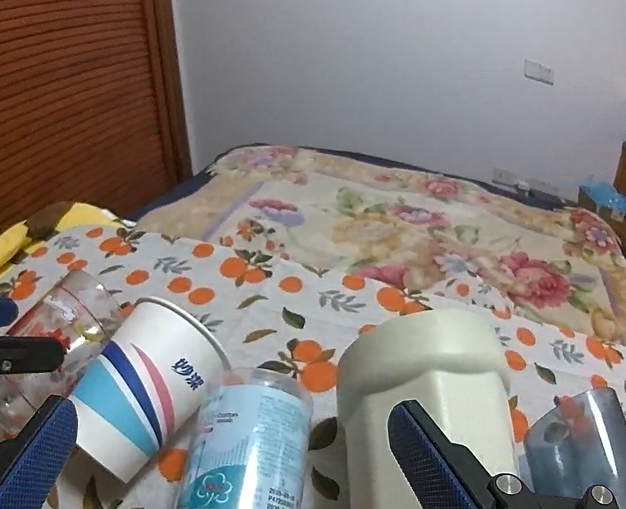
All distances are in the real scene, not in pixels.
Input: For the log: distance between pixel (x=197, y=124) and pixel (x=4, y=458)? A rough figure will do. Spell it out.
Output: two hundred thirty-nine centimetres
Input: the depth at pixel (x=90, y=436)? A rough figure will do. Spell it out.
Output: fourteen centimetres
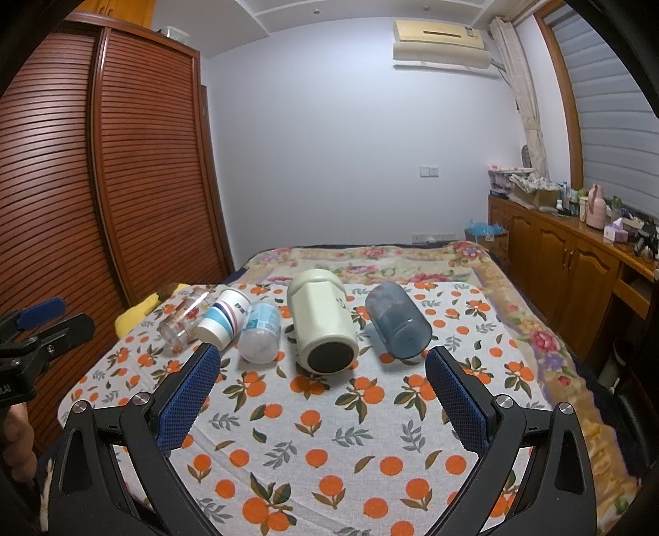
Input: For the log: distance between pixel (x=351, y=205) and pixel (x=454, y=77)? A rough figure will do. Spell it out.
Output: one hundred sixty-two centimetres
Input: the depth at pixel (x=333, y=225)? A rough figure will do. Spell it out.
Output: two hundred twenty-eight centimetres
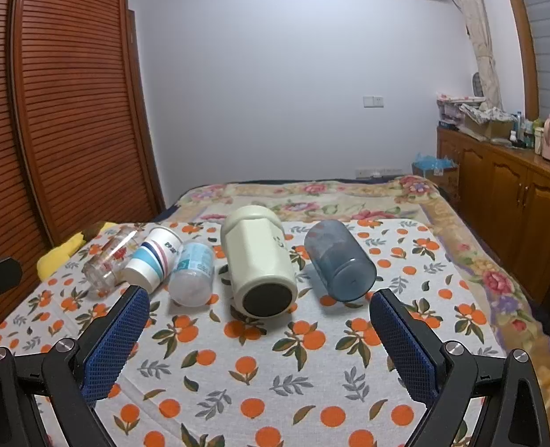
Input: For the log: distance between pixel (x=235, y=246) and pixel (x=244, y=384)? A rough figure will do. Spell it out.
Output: sixteen centimetres
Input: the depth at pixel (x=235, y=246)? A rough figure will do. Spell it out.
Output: thirty-two centimetres
